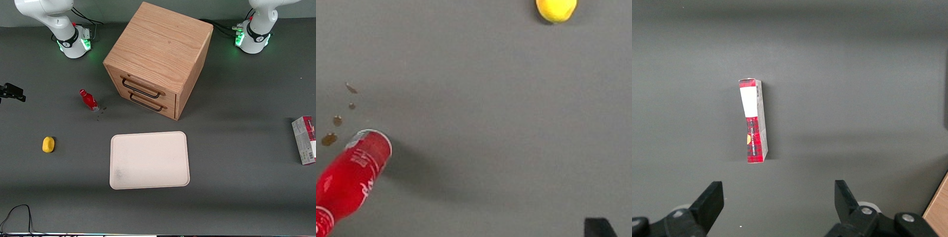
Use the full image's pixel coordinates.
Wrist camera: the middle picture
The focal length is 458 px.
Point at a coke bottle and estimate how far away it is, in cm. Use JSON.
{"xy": [349, 182], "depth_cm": 44.7}
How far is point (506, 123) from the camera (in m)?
0.551
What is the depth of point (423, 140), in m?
0.562
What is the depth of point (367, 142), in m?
0.526
